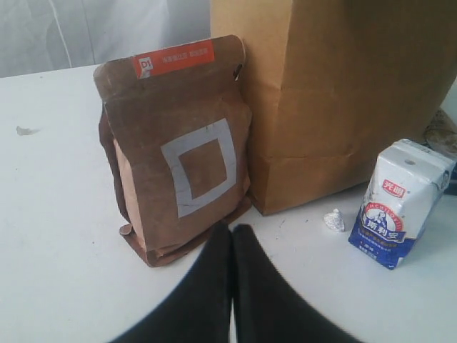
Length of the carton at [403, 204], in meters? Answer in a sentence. Measured along its longest side, the carton at [403, 204] is about 0.101 m.
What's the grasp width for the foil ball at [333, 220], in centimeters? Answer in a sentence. From the image, the width of the foil ball at [333, 220] is estimated at 1.6 cm.
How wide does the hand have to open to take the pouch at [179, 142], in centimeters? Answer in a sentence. A gripper closing on the pouch at [179, 142] needs an opening of about 11.0 cm.
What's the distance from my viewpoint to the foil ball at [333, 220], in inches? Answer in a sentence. The range from the camera to the foil ball at [333, 220] is 12.9 in.
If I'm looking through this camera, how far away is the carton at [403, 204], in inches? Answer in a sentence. The carton at [403, 204] has a depth from the camera of 10.5 in.
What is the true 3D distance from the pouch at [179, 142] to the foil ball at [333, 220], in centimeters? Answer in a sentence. The distance of the pouch at [179, 142] from the foil ball at [333, 220] is about 16.8 cm.
